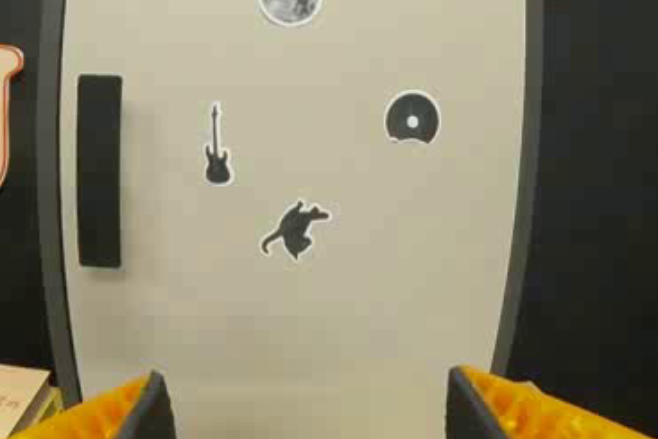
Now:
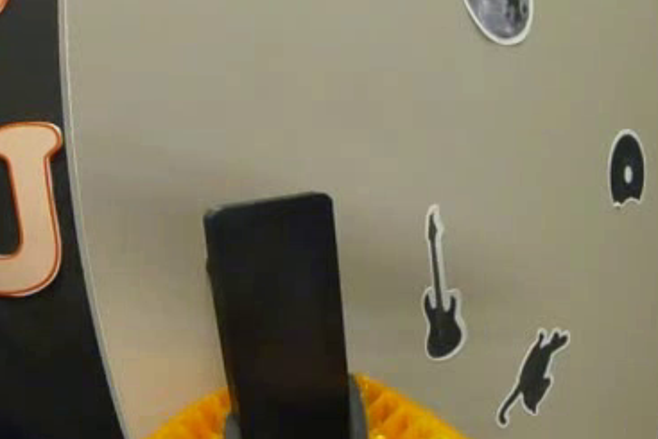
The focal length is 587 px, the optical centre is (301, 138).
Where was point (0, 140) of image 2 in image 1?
out of view
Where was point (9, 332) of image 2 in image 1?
out of view
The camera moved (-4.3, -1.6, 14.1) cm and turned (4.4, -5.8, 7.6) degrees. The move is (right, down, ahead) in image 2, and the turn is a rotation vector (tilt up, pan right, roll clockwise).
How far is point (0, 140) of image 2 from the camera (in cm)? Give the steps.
In image 1: out of view, so can't triangulate
Estimated depth ≈ 78.1 cm
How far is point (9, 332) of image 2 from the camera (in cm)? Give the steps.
In image 1: out of view, so can't triangulate
Estimated depth ≈ 78.3 cm
